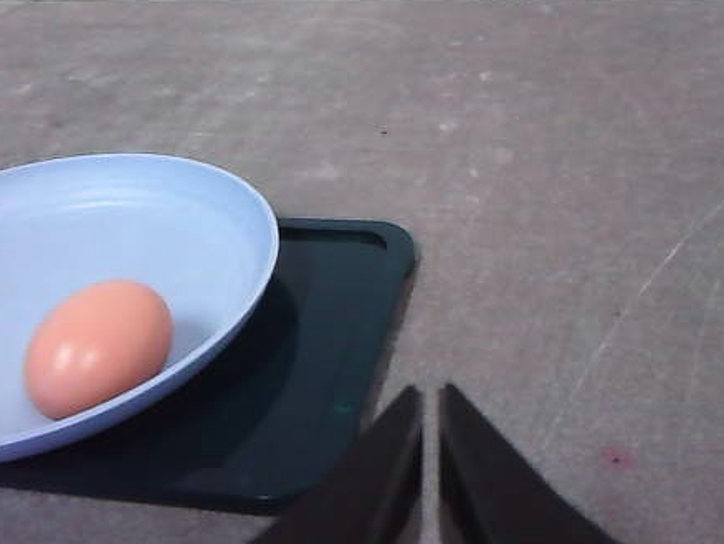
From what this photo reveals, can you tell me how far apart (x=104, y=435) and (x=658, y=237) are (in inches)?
10.03

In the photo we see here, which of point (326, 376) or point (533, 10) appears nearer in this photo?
point (326, 376)

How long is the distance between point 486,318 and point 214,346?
11.4 cm

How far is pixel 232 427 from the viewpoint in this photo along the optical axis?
11.01 inches

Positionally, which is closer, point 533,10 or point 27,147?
point 27,147

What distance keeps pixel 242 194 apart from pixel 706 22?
0.428 m

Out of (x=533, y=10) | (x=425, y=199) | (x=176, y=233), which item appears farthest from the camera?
(x=533, y=10)

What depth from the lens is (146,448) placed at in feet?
0.908

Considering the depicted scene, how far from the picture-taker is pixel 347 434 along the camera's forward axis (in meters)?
0.266

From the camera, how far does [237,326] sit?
11.22 inches

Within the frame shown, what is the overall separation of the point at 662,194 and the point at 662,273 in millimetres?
70

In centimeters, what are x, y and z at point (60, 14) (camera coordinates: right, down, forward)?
(-28.5, -24.6, 72.9)

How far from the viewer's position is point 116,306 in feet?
0.915

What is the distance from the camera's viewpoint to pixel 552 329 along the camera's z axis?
1.004 ft

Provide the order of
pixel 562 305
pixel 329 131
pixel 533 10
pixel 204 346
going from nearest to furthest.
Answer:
pixel 204 346 → pixel 562 305 → pixel 329 131 → pixel 533 10

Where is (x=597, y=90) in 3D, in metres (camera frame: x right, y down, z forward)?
(0.159, -0.123, 0.488)

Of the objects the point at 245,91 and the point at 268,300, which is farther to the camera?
the point at 245,91

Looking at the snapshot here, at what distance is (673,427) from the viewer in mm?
260

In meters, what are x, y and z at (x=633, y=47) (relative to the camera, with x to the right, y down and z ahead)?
(0.205, -0.170, 0.543)

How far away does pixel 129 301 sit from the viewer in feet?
0.928

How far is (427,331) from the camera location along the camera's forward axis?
1.030 feet

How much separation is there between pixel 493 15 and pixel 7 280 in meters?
0.442

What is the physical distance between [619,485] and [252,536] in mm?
119
